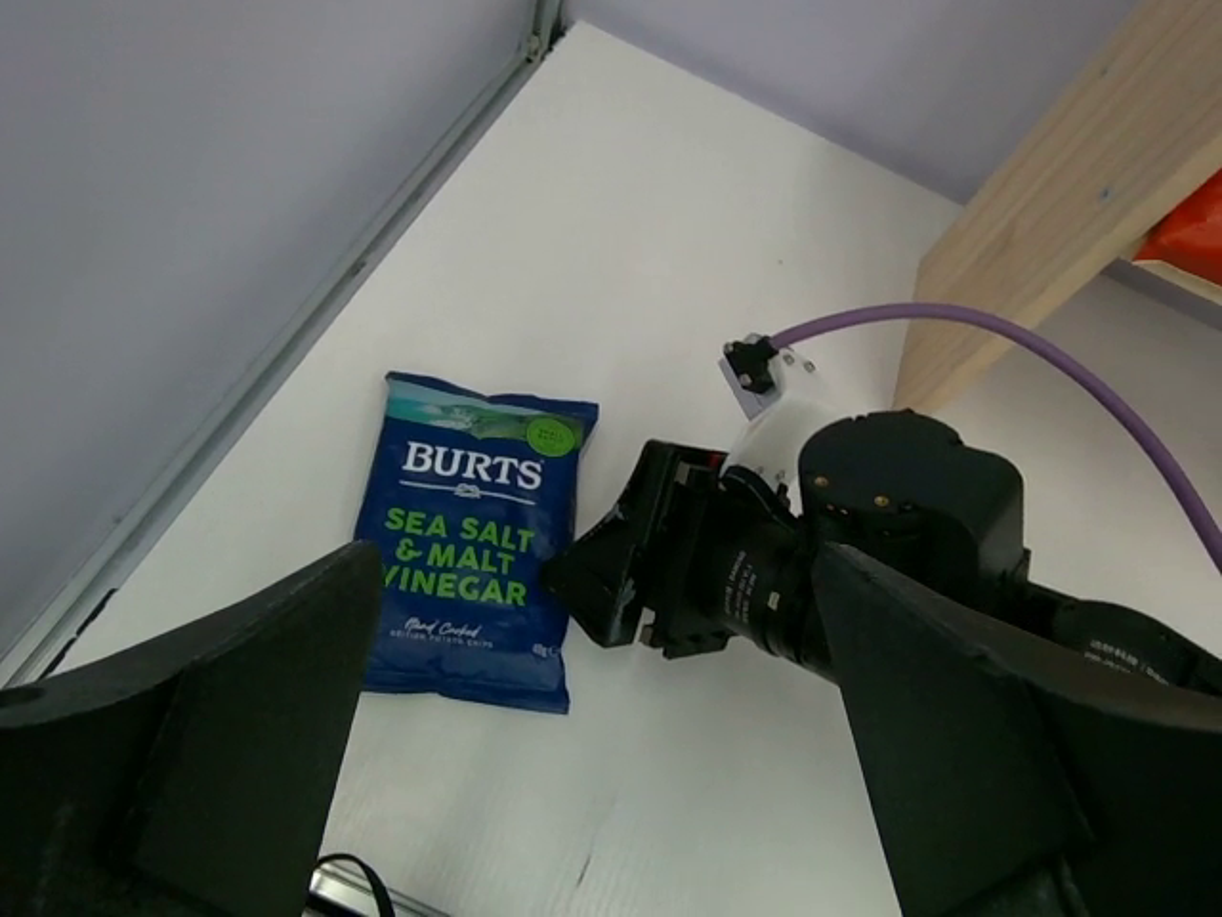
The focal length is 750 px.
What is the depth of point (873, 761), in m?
0.121
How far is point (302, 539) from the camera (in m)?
0.420
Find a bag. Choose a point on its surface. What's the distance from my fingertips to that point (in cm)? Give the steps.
Where the fingertips would meet: pixel (604, 562), depth ≈ 14.9 cm
Bag: pixel (468, 505), depth ≈ 42.3 cm
Ahead = object depth - fingertip depth = 42.3 - 14.9 = 27.4 cm
Right of the fingertips ≈ -8.0 cm
Down from the fingertips ≈ 0.3 cm
Total distance = √(ahead² + right² + down²) = √(27.4² + (-8.0)² + 0.3²) = 28.5 cm
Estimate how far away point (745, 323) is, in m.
0.575
